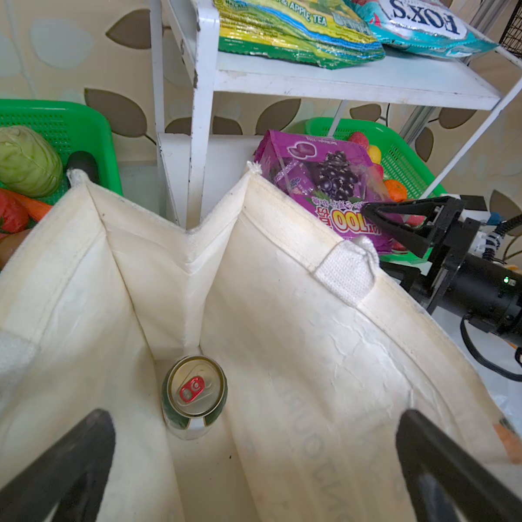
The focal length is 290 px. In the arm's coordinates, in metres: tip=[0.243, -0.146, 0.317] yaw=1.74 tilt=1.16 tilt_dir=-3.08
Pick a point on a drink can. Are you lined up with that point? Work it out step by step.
Drink can: at (195, 386)
Going straight down, the gripper lands at: (184, 491)
Offset right in the image ≈ -0.008 m (as if seen from straight overhead; perspective puts the point's pixel right of the landing spot)
Offset up in the image ≈ 0.069 m
Image right, in the arm's axes = (cos(yaw), sin(yaw)) = (cos(1.74), sin(1.74)) = (-0.168, 0.986)
Image up, in the arm's axes = (-sin(yaw), cos(yaw)) = (-0.986, -0.168)
Move = offset right · image right + offset up · image up = -0.008 · (-0.168, 0.986) + 0.069 · (-0.986, -0.168) = (-0.067, -0.019) m
Goal = tip + move = (0.243, -0.146) + (-0.067, -0.019) = (0.176, -0.165) m
Length of the move = √((-0.067)² + (-0.019)²) = 0.070 m
Lined up (within 0.02 m)? 0.070 ≥ 0.02, so no
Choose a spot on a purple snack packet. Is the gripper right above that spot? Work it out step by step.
Purple snack packet: at (322, 171)
Going straight down, the gripper lands at: (184, 491)
Offset right in the image ≈ 0.102 m
Offset up in the image ≈ 0.271 m
Image right, in the arm's axes = (cos(yaw), sin(yaw)) = (cos(1.74), sin(1.74)) = (-0.168, 0.986)
Image up, in the arm's axes = (-sin(yaw), cos(yaw)) = (-0.986, -0.168)
Move = offset right · image right + offset up · image up = 0.102 · (-0.168, 0.986) + 0.271 · (-0.986, -0.168) = (-0.284, 0.055) m
Goal = tip + move = (0.243, -0.146) + (-0.284, 0.055) = (-0.041, -0.091) m
Length of the move = √((-0.284)² + 0.055²) = 0.289 m
Lined up (within 0.02 m)? 0.289 ≥ 0.02, so no
